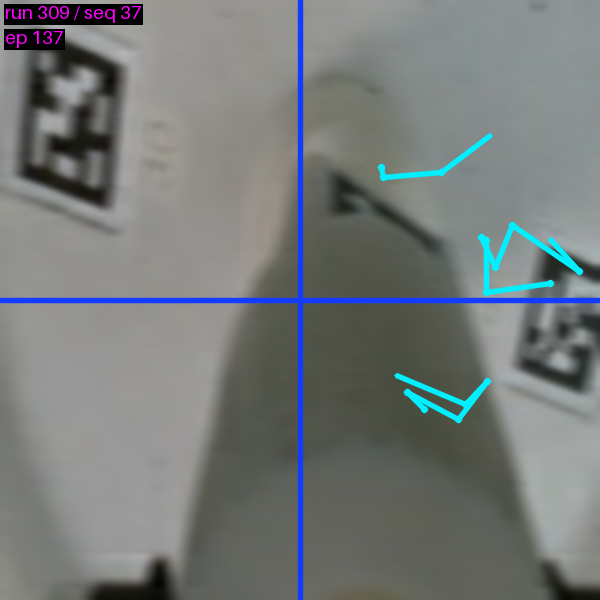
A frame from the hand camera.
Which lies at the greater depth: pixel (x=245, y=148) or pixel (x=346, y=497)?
It would be pixel (x=245, y=148).
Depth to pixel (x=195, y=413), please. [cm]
The depth is 16.7 centimetres.
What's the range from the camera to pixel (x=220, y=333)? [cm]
Somewhere near 16.3 centimetres.
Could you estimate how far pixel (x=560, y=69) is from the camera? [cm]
That's 15.6 centimetres.
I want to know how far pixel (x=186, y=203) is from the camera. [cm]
Close to 15.5 centimetres.
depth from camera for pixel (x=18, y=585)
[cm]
That's 17.1 centimetres.
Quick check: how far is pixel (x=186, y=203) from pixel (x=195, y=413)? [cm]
Approximately 3.1 centimetres.
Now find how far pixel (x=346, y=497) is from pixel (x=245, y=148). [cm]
Approximately 9.5 centimetres.
